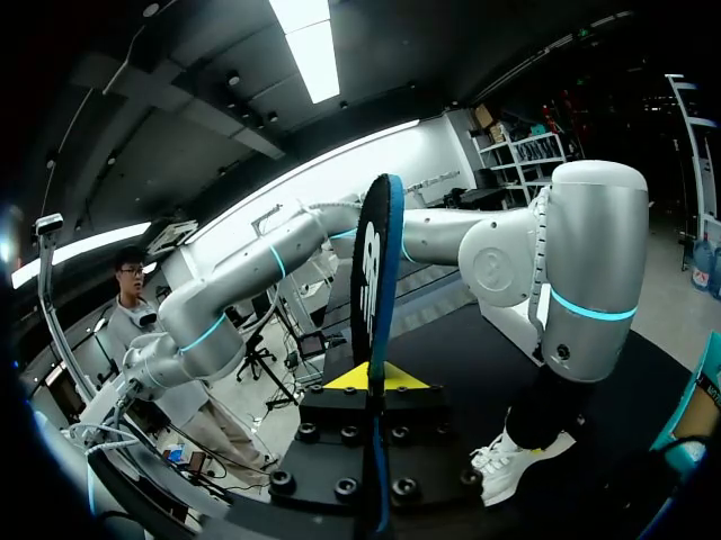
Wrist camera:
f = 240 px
Measured from the camera, point column 381, row 102 is 3.97 m away.
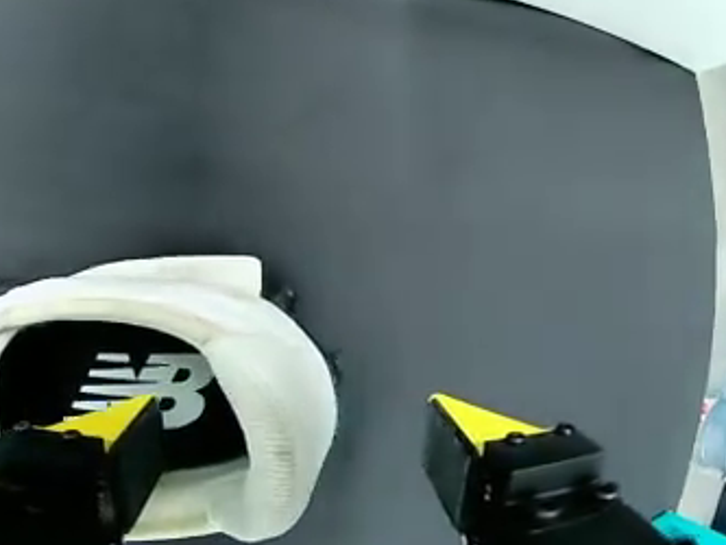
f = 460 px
Measured from the camera, the shoe seen at column 219, row 310 is 0.11 m away.
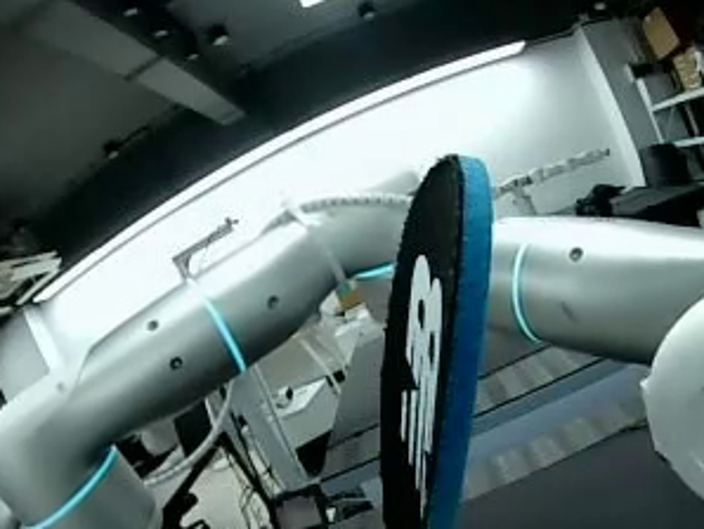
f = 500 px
Measured from the camera, point column 303, row 98 is 4.81 m away.
